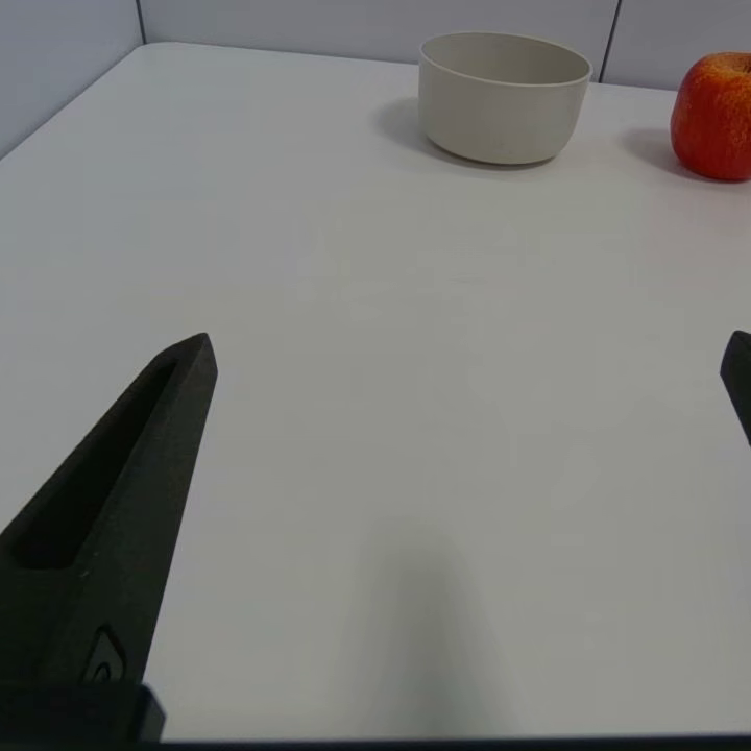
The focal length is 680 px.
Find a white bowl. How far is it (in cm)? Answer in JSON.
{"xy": [498, 107], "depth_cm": 39.8}
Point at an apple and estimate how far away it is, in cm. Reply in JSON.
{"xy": [739, 105], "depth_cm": 41.1}
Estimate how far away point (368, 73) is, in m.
0.56
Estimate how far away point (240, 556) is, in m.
0.20
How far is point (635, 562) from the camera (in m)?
0.21
